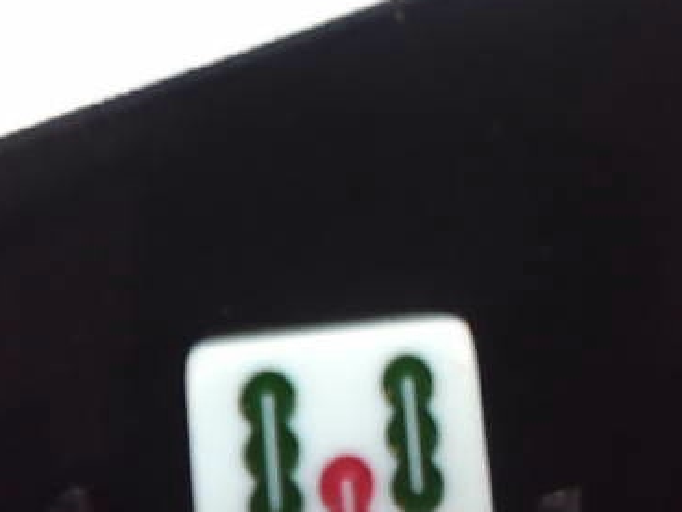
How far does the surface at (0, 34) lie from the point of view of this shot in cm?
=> 11.7 cm.
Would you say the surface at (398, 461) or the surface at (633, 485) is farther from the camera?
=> The surface at (633, 485).
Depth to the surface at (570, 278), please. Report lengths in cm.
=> 12.1 cm.
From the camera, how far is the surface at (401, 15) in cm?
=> 12.0 cm.
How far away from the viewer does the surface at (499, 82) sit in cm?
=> 12.1 cm.
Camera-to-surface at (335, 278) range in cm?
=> 11.8 cm.
